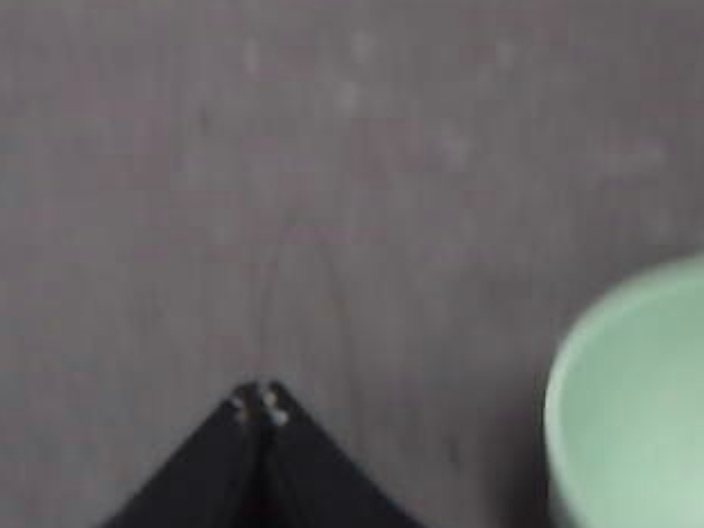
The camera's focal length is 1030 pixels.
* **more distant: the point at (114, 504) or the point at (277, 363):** The point at (277, 363).
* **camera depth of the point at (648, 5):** 65.6 cm.
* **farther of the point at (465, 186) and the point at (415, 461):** The point at (465, 186).
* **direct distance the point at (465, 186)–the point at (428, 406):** 14.8 cm.
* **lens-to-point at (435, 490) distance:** 31.4 cm.
